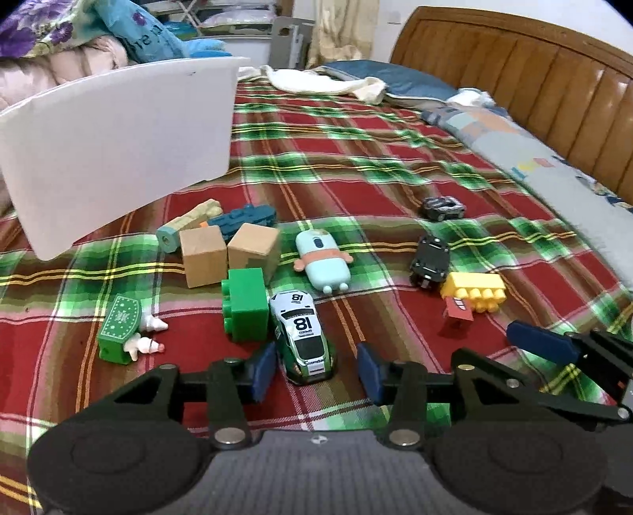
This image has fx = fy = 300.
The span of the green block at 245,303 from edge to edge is 25 millimeters.
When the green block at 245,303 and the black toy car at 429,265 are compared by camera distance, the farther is the black toy car.
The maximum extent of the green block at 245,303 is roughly 41 millimeters.
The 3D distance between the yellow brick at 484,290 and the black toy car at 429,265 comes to 49 millimeters.
